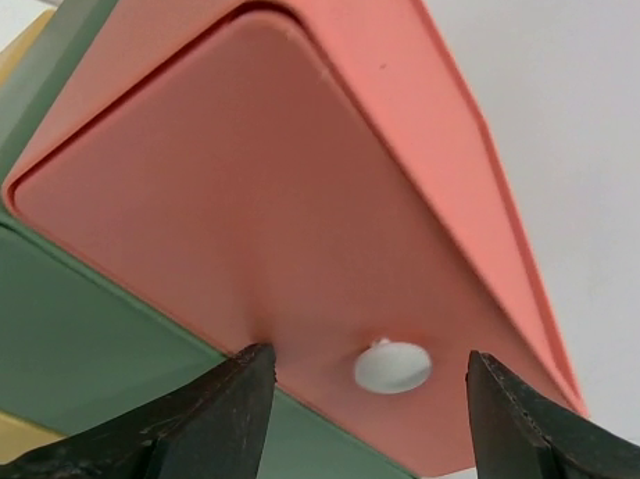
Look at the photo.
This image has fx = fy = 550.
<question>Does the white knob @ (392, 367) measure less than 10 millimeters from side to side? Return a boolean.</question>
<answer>False</answer>
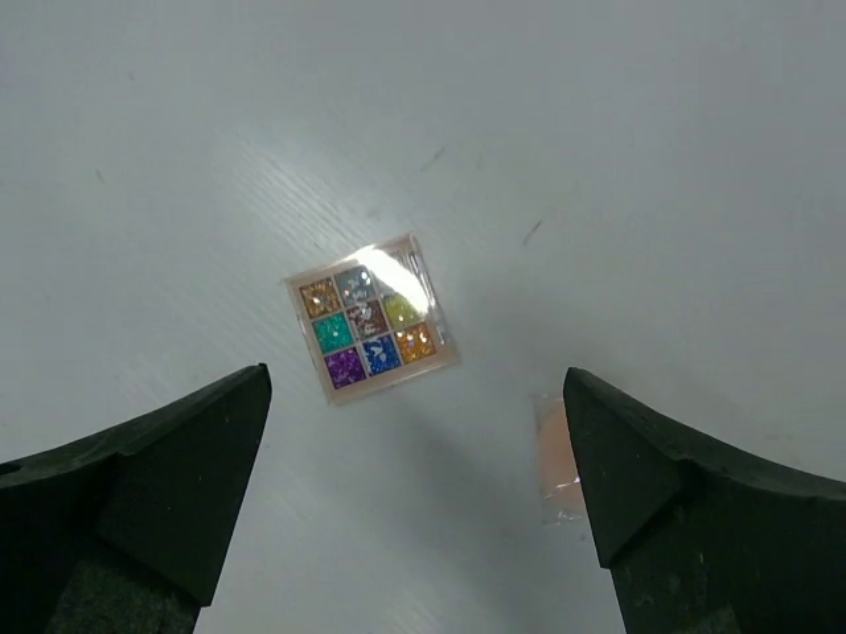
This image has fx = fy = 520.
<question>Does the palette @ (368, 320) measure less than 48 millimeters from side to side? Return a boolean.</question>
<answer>False</answer>
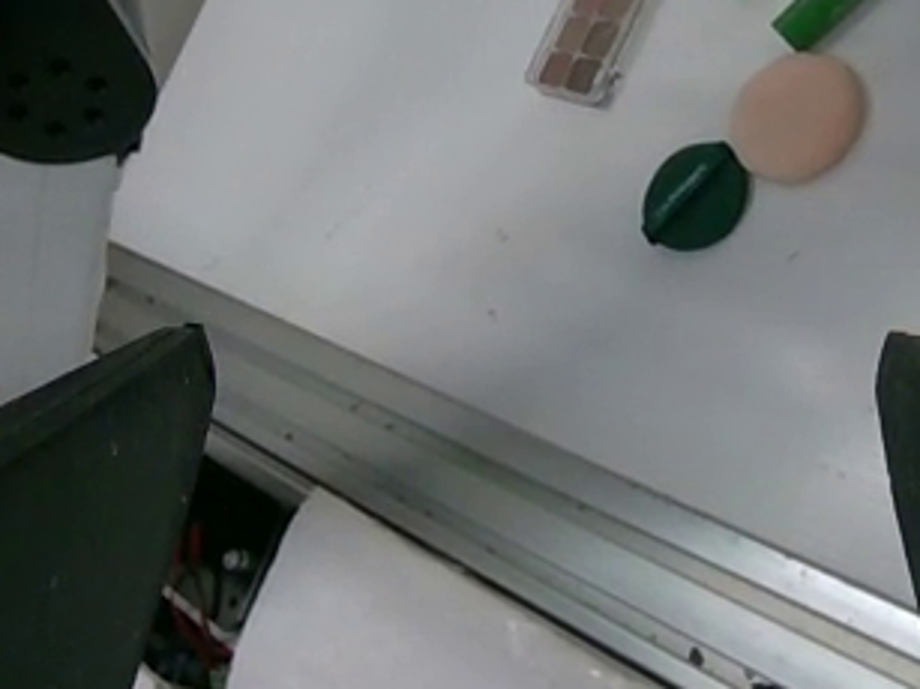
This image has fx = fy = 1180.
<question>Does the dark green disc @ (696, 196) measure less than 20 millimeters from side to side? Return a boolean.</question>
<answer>False</answer>
